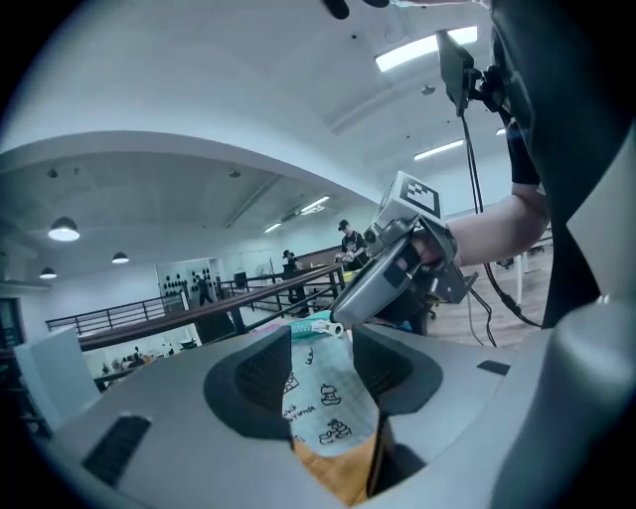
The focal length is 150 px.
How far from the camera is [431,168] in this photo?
351.6cm

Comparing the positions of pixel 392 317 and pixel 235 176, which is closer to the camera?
pixel 392 317

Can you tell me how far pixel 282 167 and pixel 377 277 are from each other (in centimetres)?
166.2

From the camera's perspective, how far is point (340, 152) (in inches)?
99.77

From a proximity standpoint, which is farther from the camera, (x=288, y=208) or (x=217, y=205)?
(x=288, y=208)

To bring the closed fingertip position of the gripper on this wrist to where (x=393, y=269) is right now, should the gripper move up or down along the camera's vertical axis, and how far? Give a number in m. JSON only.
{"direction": "up", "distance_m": 0.039}

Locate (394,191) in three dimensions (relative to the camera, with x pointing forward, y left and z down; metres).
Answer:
(0.141, -0.078, -0.065)

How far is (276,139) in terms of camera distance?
4.409 ft

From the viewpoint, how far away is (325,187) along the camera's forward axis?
84.36 inches

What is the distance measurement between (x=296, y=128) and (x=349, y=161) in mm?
1436

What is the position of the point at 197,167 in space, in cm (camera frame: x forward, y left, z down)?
(228.3, 245.2, -172.7)

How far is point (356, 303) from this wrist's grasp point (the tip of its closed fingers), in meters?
0.025

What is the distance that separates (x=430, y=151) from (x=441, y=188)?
146.4 centimetres

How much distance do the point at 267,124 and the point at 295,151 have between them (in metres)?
0.435

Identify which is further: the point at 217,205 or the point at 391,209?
the point at 217,205

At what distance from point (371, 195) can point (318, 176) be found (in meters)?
1.937

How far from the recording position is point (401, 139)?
2873 millimetres

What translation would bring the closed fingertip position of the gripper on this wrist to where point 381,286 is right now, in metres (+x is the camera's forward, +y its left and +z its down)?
(0.008, -0.044, -0.025)

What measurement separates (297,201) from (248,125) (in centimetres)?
436.4

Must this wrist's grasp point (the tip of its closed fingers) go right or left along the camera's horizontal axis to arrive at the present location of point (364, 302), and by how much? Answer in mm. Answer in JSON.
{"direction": "right", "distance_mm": 28}

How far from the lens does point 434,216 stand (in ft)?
0.428

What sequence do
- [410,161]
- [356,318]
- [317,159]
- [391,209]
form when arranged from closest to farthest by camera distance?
[356,318]
[391,209]
[317,159]
[410,161]

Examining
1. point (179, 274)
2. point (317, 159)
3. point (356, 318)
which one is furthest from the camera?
point (179, 274)

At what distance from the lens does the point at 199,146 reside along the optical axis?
31.71 inches

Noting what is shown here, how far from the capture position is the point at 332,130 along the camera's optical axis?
242.8 cm

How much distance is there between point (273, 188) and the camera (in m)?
4.143

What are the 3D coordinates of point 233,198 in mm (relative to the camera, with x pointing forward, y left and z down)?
(3948, 2546, -1625)
